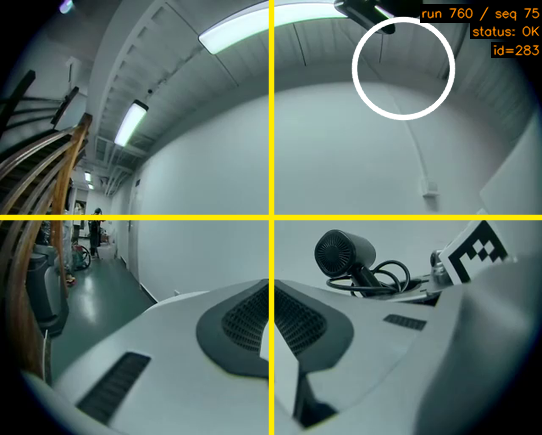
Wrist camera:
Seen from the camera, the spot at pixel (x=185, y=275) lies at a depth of 924 millimeters.
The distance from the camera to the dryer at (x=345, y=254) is 164 millimeters.
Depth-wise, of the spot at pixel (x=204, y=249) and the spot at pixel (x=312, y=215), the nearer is the spot at pixel (x=312, y=215).
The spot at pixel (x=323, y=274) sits 565 millimeters from the camera.
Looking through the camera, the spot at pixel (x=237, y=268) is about 744 millimeters away.
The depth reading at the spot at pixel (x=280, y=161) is 732 millimeters.
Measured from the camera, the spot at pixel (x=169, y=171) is 1244 millimeters away.
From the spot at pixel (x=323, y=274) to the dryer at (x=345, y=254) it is 483 millimeters.
